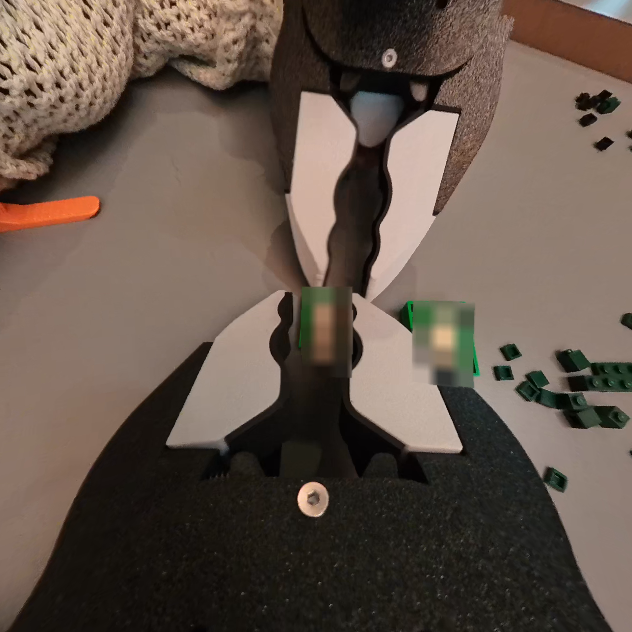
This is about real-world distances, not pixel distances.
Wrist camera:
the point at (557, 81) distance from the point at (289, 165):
292mm
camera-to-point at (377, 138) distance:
144mm
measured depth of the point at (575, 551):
122mm
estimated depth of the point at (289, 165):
123mm
